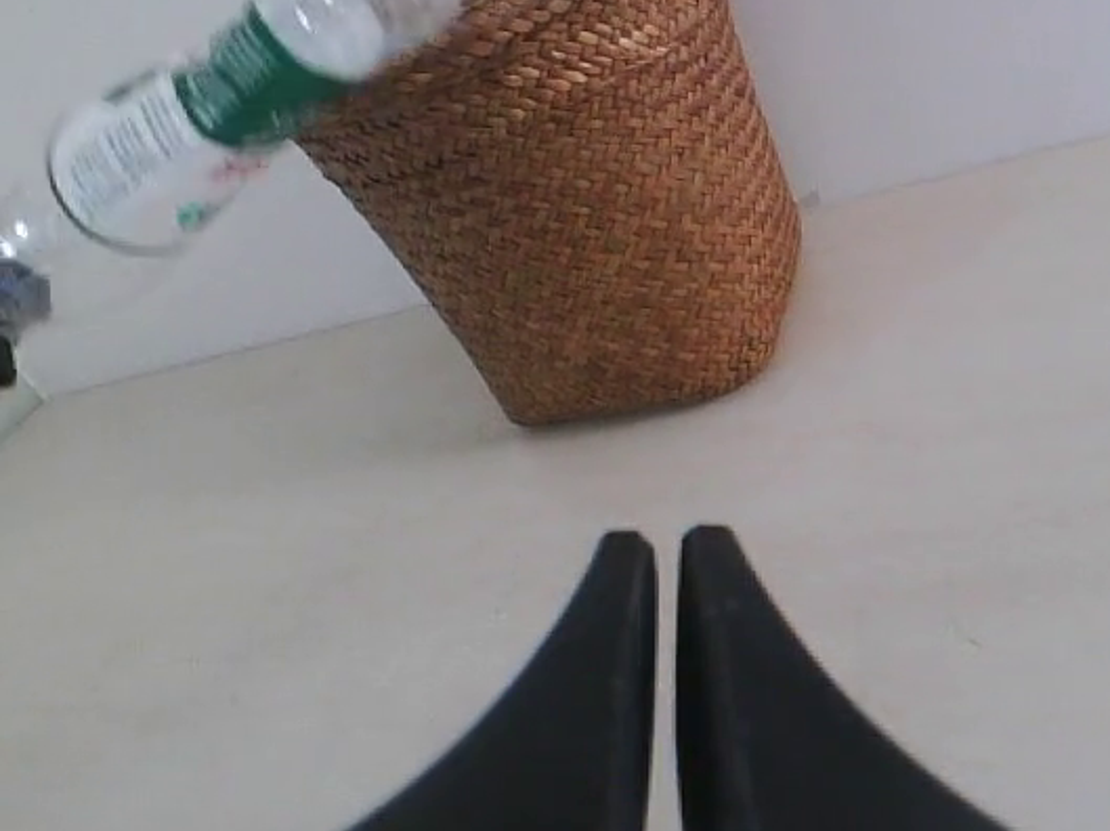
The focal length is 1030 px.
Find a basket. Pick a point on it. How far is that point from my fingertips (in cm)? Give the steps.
Where the fingertips would meet: pixel (664, 601), depth ≈ 12.0 cm
Basket: pixel (567, 171), depth ≈ 45.6 cm
Forward = object depth - fingertip depth = 45.6 - 12.0 = 33.6 cm
Right of the fingertips ≈ -4.4 cm
Down from the fingertips ≈ -10.0 cm
Straight-line distance = sqrt(forward^2 + right^2 + down^2) = sqrt(33.6^2 + (-4.4)^2 + (-10.0)^2) = 35.3 cm
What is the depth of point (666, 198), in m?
0.479
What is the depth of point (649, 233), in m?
0.484
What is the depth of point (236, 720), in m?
0.492
